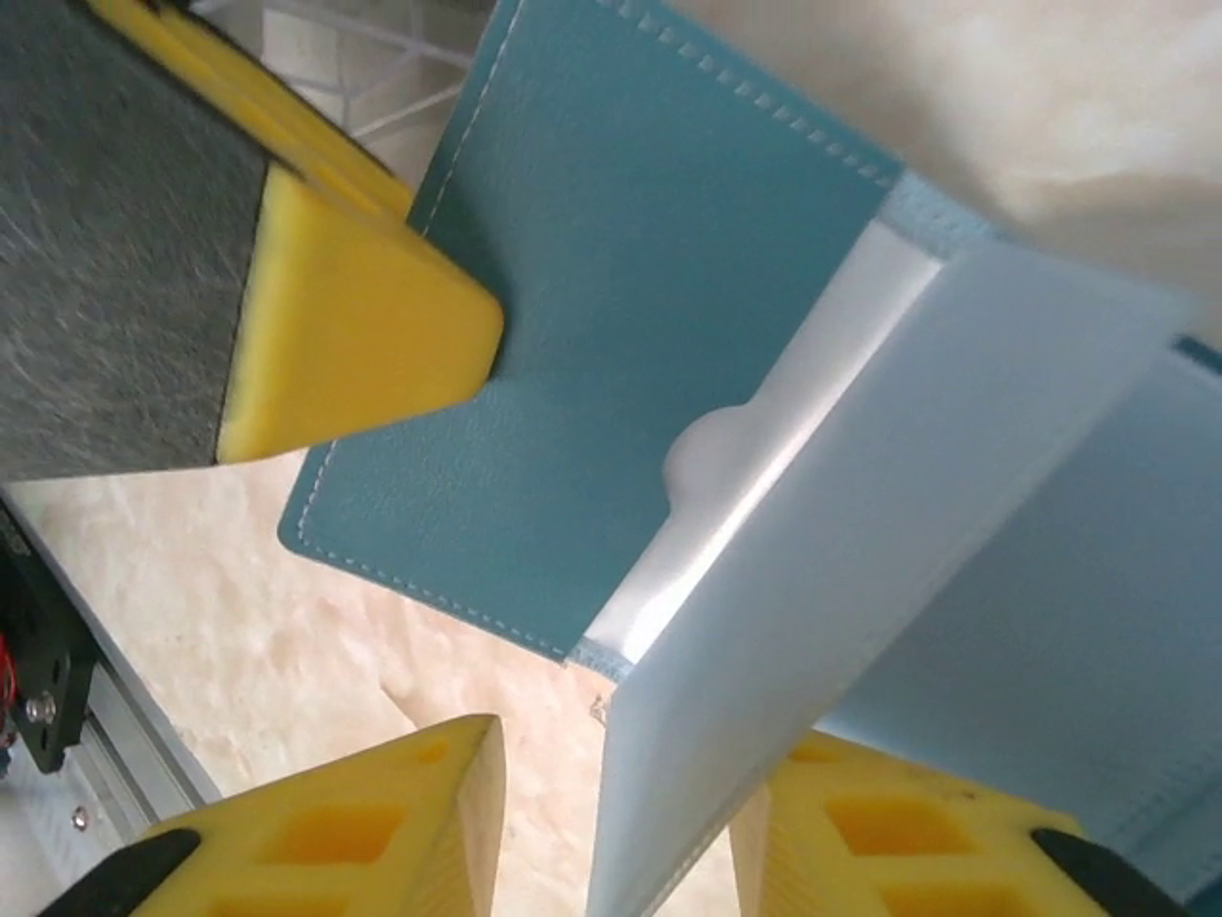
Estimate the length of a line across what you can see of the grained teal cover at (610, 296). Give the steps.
True size ≈ 10.0 cm
Edge pixels: (474, 621), (717, 42)
Apparent size = √((717 − 474)² + (621 − 42)²) = 628 px
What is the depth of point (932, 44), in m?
0.116
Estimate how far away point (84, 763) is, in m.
0.319
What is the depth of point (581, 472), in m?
0.124
